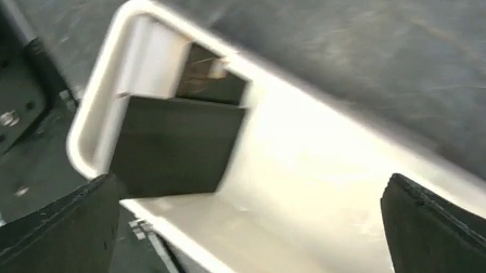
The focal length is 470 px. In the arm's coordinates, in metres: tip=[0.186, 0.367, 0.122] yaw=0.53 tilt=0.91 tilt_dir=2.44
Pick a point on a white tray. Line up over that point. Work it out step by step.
White tray: pixel (284, 234)
Spot straight below the gripper: (335, 153)
Gap right in the picture: about -0.029 m
Gap up in the picture: about -0.048 m
Picture right, in the arm's axes = (cos(yaw), sin(yaw)) = (cos(0.53), sin(0.53)) = (0.863, 0.506)
Picture up, in the arm's axes = (-sin(yaw), cos(yaw)) = (-0.506, 0.863)
Move = gap right * picture right + gap up * picture up = -0.029 * (0.863, 0.506) + (-0.048) * (-0.506, 0.863) = (-0.001, -0.056) m
Goal = tip + move = (0.186, 0.367) + (-0.001, -0.056) = (0.185, 0.311) m
Length of the move = sqrt((-0.001)^2 + (-0.056)^2) = 0.056 m
Already lined up (within 0.02 m)? 0.056 >= 0.02, so no
